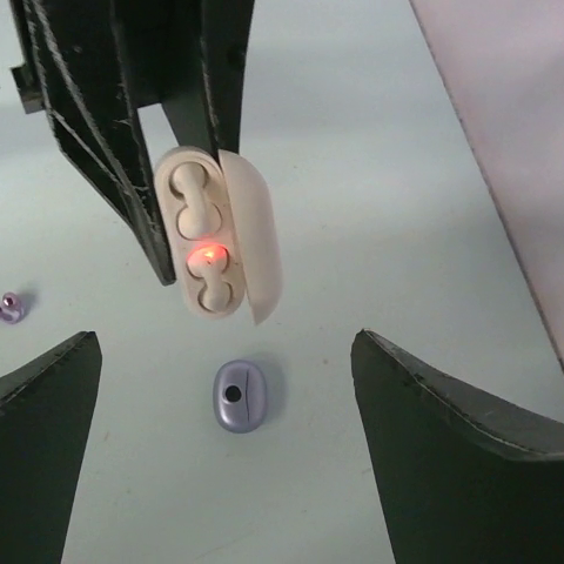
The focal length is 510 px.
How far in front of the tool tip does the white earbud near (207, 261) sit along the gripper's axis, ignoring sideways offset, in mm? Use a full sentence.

In the pointing direction, the distance still to close between the jaws and the white earbud near (207, 261) is 41 millimetres.

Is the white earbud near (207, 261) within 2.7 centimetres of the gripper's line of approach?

Yes.

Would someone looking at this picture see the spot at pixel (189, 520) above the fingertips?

No.

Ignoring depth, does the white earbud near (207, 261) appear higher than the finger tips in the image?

Yes.

